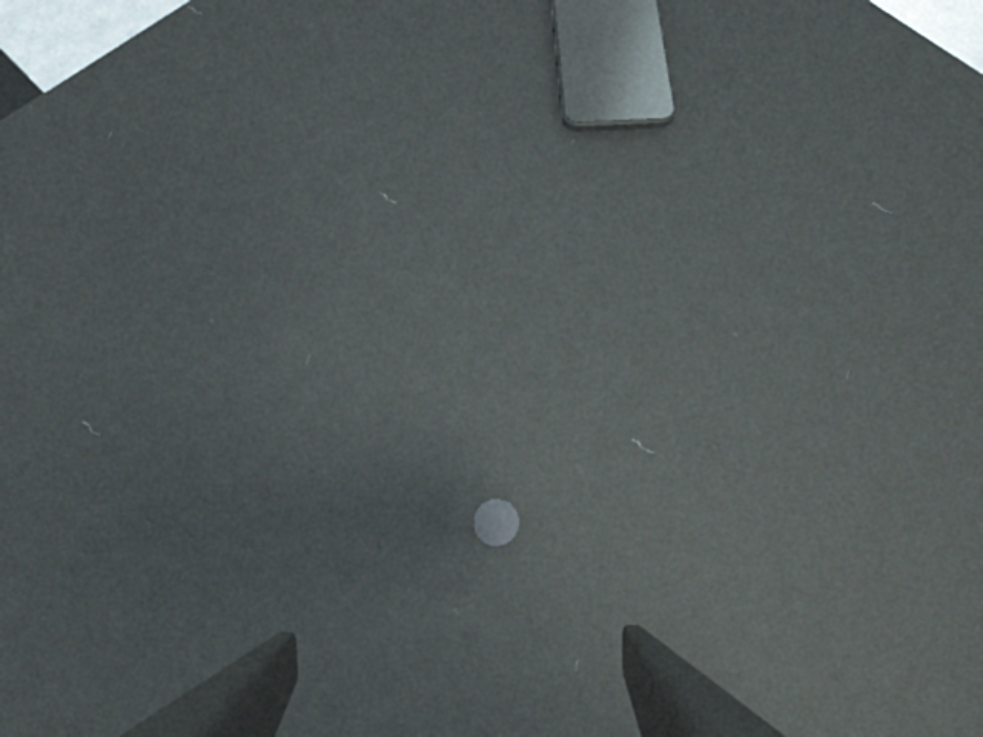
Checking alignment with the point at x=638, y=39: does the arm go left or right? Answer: Going by the photo, right.
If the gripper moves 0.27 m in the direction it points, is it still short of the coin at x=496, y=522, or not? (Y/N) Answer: N
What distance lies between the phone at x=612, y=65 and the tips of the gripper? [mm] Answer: 352 mm.
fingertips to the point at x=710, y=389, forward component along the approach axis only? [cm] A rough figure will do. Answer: Looks like 16 cm.
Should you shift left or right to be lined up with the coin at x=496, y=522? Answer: Right, I think.
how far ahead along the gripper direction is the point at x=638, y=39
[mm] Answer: Close to 245 mm.
